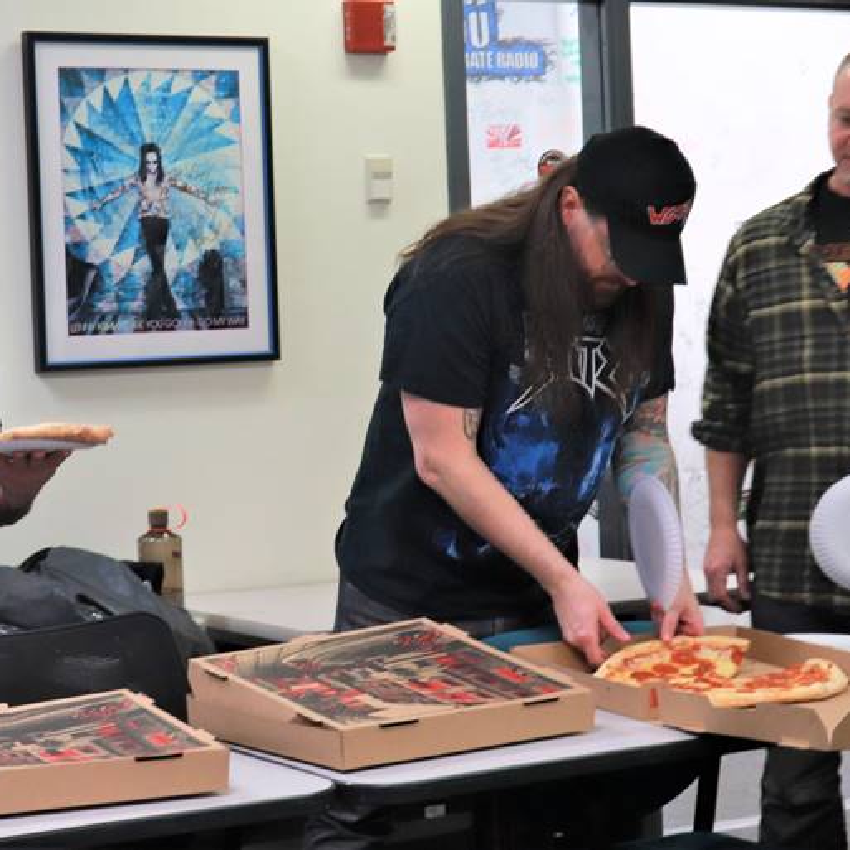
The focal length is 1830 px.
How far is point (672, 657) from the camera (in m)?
2.658
